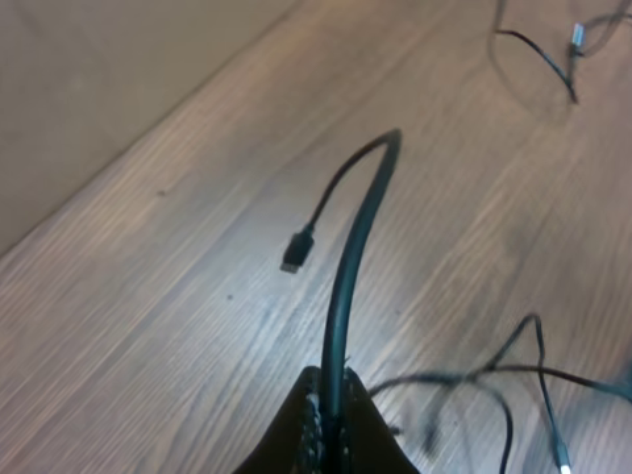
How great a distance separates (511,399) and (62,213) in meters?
0.531

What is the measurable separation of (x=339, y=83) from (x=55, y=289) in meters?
0.419

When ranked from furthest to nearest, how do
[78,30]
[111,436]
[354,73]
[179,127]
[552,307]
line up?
[354,73] → [179,127] → [552,307] → [111,436] → [78,30]

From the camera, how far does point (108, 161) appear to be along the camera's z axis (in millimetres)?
511

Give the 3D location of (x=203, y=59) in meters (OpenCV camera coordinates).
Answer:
(-0.140, -0.221, 0.539)

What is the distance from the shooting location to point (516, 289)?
48.4 centimetres

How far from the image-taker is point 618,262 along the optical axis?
0.502 metres

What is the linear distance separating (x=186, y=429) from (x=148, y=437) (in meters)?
0.035

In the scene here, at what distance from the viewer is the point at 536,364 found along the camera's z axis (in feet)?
1.489

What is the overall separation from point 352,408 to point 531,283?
18.98 inches

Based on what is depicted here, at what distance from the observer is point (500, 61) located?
0.609 metres

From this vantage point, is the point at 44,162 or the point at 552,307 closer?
the point at 44,162

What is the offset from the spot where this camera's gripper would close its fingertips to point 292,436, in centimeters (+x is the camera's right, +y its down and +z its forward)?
(-0.7, -0.4, -3.1)

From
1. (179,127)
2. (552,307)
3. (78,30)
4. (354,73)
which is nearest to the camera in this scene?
(78,30)

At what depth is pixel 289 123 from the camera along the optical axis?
1.804ft

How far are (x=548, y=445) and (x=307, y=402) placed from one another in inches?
18.20

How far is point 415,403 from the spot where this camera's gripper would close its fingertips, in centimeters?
37.8

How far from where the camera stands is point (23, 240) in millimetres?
477

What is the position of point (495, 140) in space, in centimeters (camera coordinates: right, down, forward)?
(23.9, -12.9, 55.7)

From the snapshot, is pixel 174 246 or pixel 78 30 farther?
pixel 174 246

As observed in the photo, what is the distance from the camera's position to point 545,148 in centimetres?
55.7

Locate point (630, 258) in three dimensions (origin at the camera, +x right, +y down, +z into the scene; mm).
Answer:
(386, 27, 504)

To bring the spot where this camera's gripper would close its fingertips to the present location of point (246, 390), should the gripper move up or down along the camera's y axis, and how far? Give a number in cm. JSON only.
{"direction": "down", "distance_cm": 12.0}

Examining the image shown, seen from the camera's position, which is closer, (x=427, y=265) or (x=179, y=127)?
(x=427, y=265)

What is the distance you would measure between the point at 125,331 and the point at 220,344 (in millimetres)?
98

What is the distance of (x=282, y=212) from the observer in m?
0.504

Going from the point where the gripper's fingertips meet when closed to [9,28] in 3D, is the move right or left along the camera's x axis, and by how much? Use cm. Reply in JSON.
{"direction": "left", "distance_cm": 24.1}
